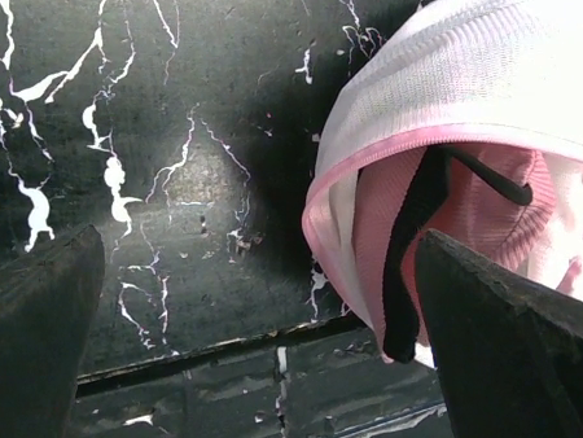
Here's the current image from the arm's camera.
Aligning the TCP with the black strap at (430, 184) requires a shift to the right.
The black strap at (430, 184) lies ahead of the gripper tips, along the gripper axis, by 4 centimetres.
